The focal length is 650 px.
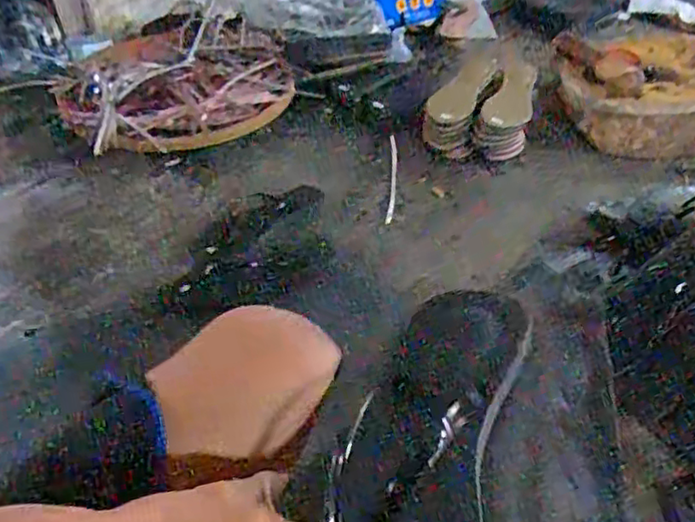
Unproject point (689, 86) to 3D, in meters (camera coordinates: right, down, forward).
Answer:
(0.741, -0.377, 1.374)

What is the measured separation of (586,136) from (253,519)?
48.91 inches

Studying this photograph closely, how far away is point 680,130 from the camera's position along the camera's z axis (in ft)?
4.24

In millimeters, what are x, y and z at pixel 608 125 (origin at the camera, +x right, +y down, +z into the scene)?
(536, -277, 1310)

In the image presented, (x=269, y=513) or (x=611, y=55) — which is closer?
(x=269, y=513)

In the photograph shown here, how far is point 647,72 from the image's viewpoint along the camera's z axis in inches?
55.18

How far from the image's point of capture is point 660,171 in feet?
4.35

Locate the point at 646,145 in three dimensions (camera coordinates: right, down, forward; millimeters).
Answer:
(618, -238, 1311)

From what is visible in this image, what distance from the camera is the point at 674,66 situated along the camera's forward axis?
1414 mm

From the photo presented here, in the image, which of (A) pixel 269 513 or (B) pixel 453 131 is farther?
(B) pixel 453 131

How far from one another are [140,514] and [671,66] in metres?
1.50

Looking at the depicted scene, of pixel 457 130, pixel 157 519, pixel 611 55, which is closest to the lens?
pixel 157 519

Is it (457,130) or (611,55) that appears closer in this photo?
(457,130)

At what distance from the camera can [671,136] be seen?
130.0 cm

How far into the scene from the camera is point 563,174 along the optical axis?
4.447 ft

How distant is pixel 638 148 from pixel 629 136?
3.6 centimetres

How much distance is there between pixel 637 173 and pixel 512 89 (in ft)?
1.10

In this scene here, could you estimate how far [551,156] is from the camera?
4.432ft

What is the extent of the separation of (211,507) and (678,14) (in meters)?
2.18

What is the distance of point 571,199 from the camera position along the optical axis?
4.478 ft

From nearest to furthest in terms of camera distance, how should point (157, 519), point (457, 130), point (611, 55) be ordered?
point (157, 519)
point (457, 130)
point (611, 55)

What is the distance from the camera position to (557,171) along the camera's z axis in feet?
4.44
